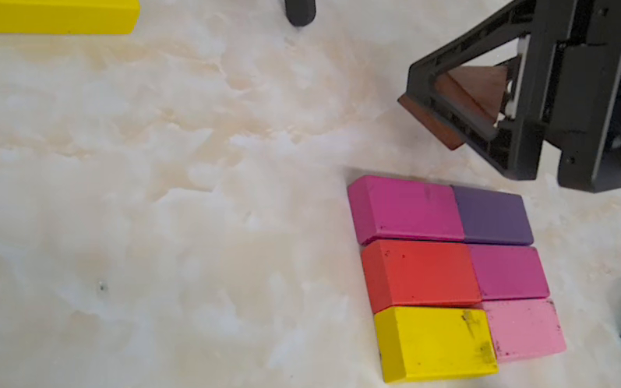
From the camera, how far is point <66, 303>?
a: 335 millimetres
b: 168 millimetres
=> b
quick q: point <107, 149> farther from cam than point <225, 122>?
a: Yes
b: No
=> b
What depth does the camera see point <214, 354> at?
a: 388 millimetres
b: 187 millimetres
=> b
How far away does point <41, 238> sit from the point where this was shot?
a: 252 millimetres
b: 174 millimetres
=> b
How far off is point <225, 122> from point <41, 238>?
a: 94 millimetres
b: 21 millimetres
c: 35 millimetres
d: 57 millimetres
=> a
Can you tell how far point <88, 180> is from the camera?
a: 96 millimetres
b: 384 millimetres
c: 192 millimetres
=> c
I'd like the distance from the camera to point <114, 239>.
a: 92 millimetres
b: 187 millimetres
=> b
